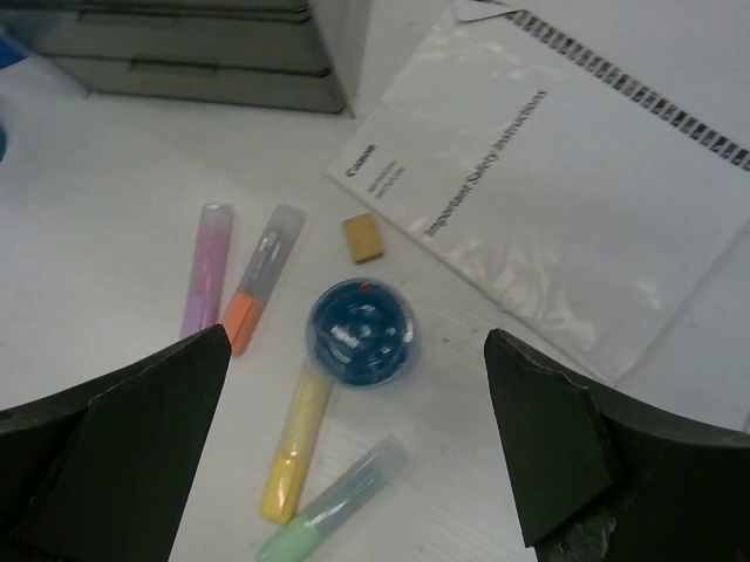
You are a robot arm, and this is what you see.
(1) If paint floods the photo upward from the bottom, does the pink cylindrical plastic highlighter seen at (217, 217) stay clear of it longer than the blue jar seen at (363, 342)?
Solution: yes
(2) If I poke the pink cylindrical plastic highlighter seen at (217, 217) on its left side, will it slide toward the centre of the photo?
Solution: yes
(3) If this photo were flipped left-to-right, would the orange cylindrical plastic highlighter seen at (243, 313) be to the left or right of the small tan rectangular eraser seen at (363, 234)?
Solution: right
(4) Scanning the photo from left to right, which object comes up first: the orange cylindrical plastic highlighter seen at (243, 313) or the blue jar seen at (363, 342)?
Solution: the orange cylindrical plastic highlighter
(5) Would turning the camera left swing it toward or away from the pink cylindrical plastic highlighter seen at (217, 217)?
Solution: toward
